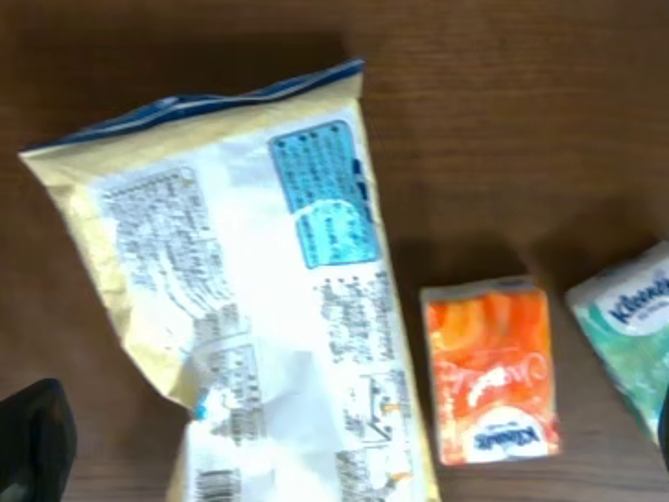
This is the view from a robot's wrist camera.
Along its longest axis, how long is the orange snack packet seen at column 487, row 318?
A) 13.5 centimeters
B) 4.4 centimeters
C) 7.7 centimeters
C) 7.7 centimeters
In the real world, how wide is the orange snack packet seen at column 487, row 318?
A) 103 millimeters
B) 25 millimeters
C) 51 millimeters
C) 51 millimeters
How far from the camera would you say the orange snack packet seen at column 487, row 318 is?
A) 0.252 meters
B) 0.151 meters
A) 0.252 meters
